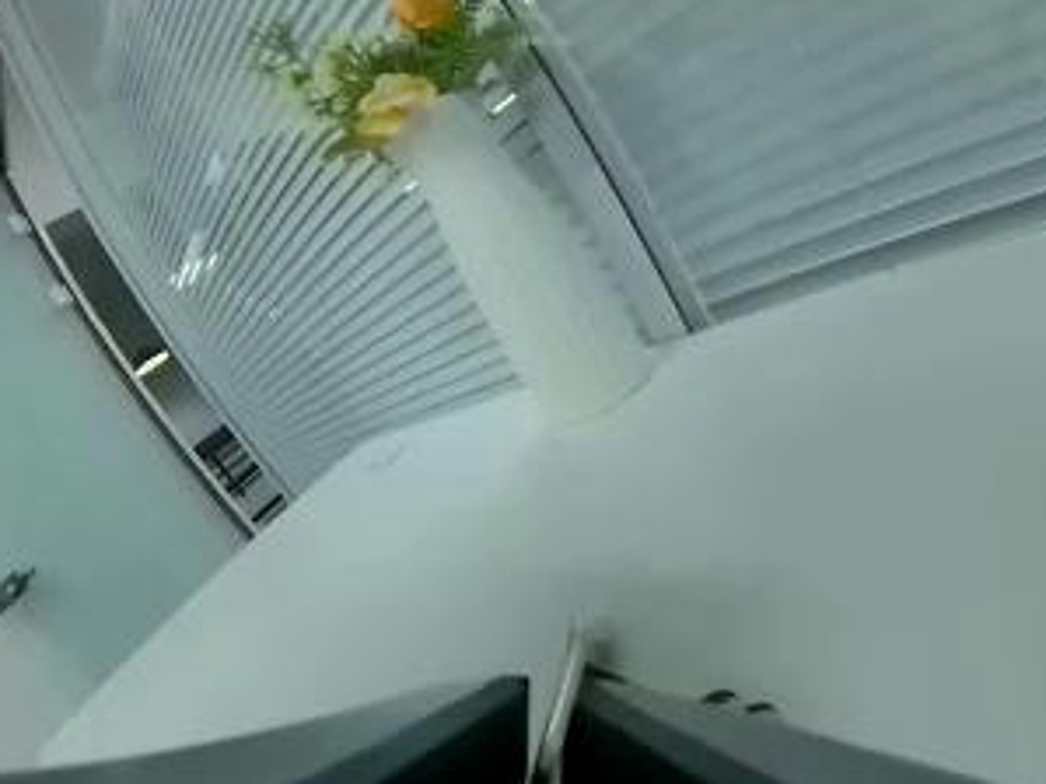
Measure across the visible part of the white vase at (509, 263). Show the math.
Real span ≈ 8.1 cm
Opposite edges: (469, 288), (568, 228)
Span in the image = sqrt((568 - 469)^2 + (288 - 228)^2) = 116 px
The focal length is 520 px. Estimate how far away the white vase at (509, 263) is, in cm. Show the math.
Distance = focal length * real span / span in the image = 520 * 8.1 / 116 = 36.3 cm
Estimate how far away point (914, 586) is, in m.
0.140
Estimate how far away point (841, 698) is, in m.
0.127
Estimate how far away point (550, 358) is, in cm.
37.3
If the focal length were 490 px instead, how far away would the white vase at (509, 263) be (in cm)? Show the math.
Distance = focal length * real span / span in the image = 490 * 8.1 / 116 = 34.2 cm
